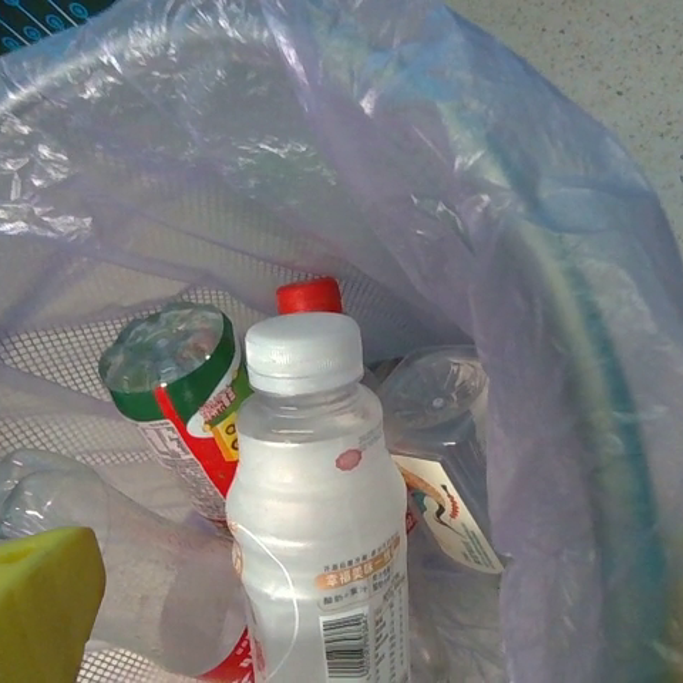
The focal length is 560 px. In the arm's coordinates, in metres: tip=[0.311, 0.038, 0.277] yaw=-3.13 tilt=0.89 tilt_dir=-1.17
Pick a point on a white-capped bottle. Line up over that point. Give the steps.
White-capped bottle: pixel (315, 505)
Spot straight below the gripper: (550, 546)
Offset right in the picture ~ -0.047 m
Offset up in the picture ~ 0.014 m
Picture right, in the arm's axes = (cos(yaw), sin(yaw)) = (cos(-3.13), sin(-3.13)) = (-1.000, -0.012)
Picture up, in the arm's axes = (-sin(yaw), cos(yaw)) = (0.012, -1.000)
Move = offset right * picture right + offset up * picture up = -0.047 * (-1.000, -0.012) + 0.014 * (0.012, -1.000) = (0.047, -0.013) m
New position = tip + move = (0.311, 0.038) + (0.047, -0.013) = (0.358, 0.025) m
Length of the move = sqrt(0.047**2 + (-0.013)**2) = 0.049 m
Lined up to begin with (within 0.02 m)? 0.049 >= 0.02, so no
